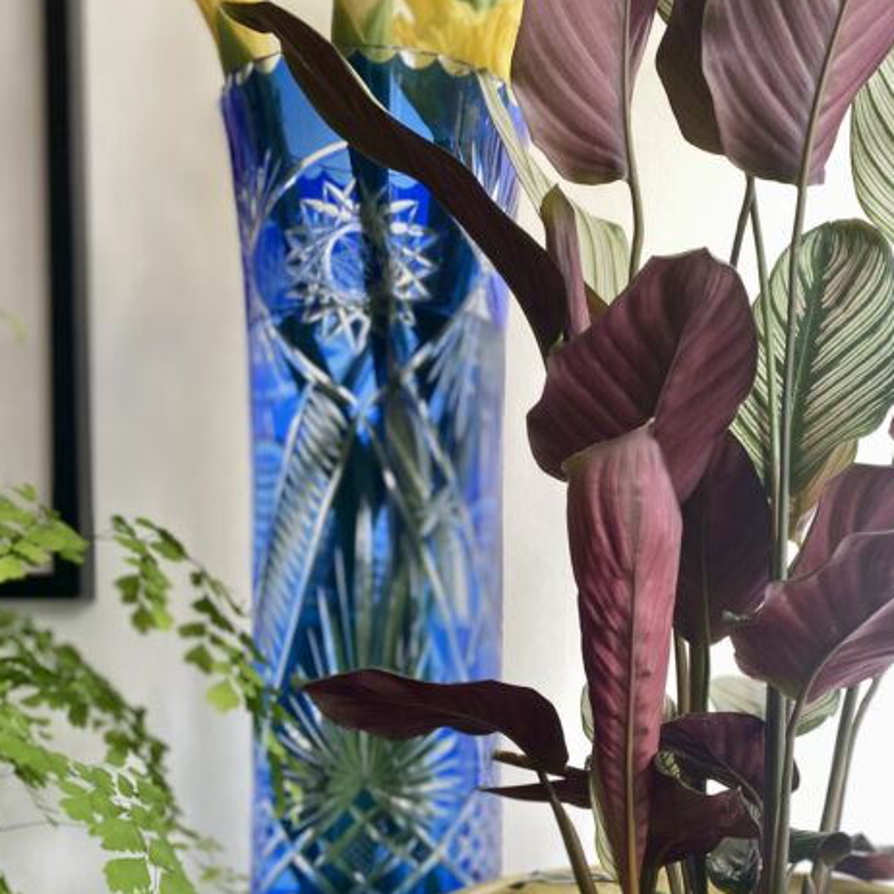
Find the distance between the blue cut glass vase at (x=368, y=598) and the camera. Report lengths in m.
I'd say 0.673 m.
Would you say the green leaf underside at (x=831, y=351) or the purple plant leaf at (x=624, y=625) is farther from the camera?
The more distant is the green leaf underside.
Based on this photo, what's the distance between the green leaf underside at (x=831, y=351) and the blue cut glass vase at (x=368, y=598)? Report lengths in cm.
Best guess: 19.6 cm.
